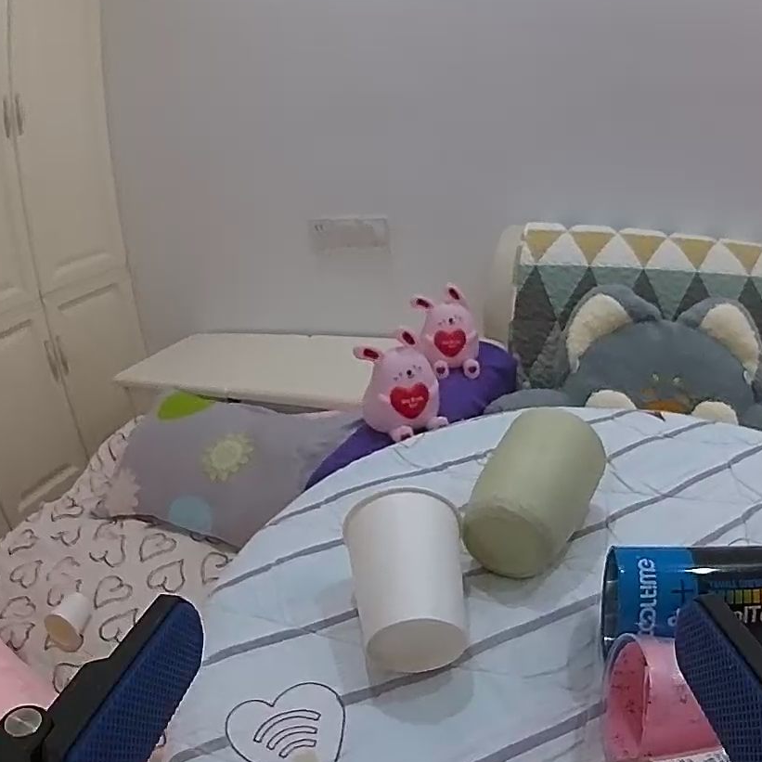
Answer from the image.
Q: Of the green mug or the white paper cup, which would a left-moving sweep hit last?
A: the white paper cup
Q: Setting something down next to the white paper cup but not between the green mug and the white paper cup, which side of the white paper cup should it go, right or left?
A: left
